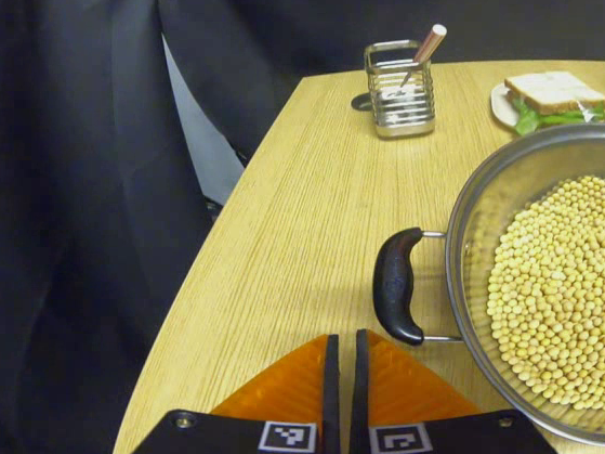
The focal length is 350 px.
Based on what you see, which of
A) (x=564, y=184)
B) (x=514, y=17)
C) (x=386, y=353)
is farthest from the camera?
(x=514, y=17)

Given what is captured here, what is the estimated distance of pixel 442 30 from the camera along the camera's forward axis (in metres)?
0.26

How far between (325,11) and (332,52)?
107 mm

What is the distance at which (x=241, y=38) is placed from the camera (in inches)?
25.70

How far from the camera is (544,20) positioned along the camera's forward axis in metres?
0.43

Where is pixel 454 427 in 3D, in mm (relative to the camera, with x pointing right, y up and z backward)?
(36, -62, -71)

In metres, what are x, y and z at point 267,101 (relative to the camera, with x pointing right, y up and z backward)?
(-0.085, 0.324, -0.746)

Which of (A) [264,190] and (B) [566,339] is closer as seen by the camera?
(B) [566,339]

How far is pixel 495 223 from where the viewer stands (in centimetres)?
20.2

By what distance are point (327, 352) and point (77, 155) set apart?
0.60 metres

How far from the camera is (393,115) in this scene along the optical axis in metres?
0.33

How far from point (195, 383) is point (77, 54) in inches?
23.91

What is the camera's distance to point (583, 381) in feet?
0.41

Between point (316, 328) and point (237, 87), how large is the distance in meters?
0.66

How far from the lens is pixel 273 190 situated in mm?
326

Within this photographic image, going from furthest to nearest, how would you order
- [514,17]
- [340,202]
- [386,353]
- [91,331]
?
[91,331], [514,17], [340,202], [386,353]

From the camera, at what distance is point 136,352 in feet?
2.26

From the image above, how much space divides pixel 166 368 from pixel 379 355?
0.16m

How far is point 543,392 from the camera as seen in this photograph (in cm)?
13.1

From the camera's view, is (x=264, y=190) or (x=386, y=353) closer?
(x=386, y=353)

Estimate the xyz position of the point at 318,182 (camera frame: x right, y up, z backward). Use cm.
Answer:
(1.5, 4.7, -31.9)

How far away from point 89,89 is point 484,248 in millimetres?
651

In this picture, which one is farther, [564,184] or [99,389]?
[99,389]
